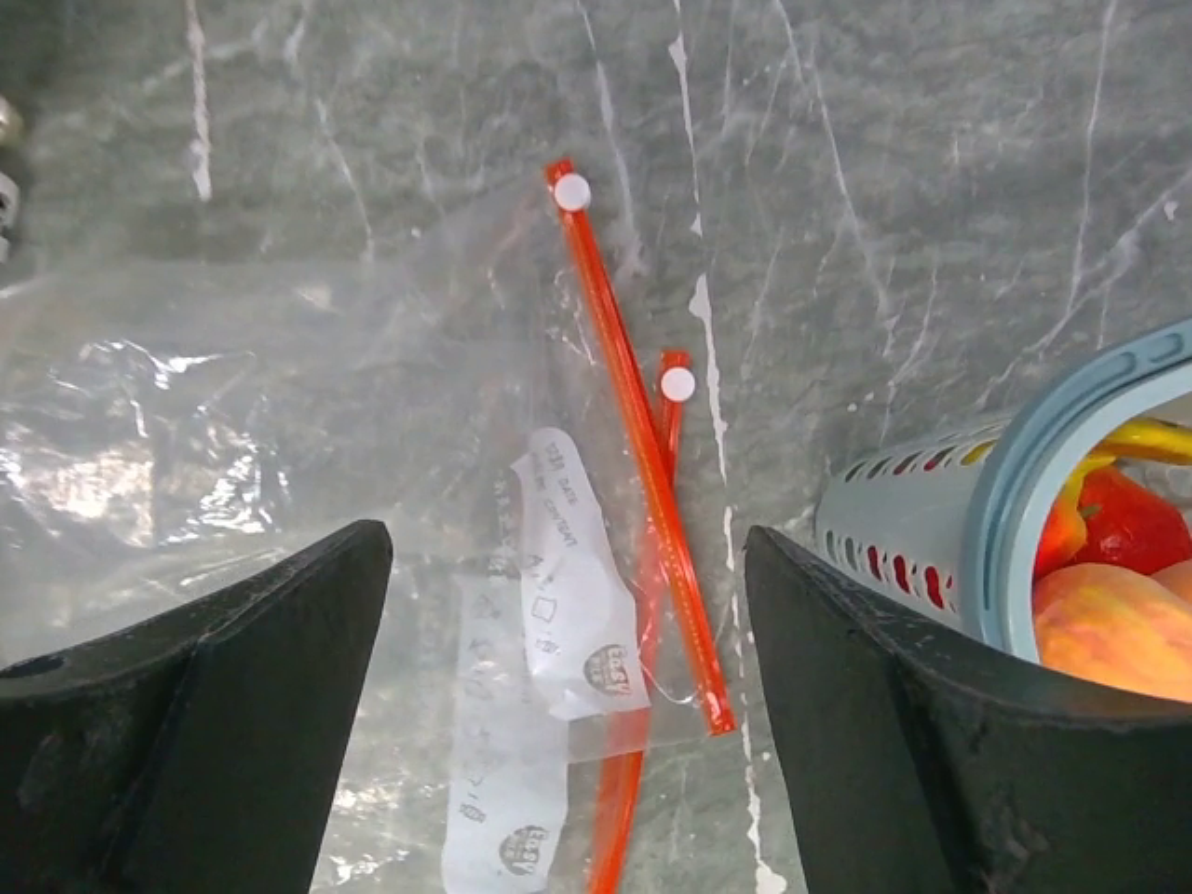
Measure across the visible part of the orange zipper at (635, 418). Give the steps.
Physical size ≈ 25.9 cm
Edges: (576, 210), (726, 733)
Size in the image = √((726 − 576)² + (733 − 210)²) = 544 px
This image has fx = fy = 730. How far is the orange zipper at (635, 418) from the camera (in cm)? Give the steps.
Depth = focal length × physical size / size in the image = 730 × 25.9 / 544 = 34.8 cm
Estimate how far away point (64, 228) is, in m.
0.316
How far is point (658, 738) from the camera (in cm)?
34.9
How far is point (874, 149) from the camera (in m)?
0.363
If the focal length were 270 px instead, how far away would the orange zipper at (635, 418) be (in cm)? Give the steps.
Depth = focal length × physical size / size in the image = 270 × 25.9 / 544 = 12.9 cm
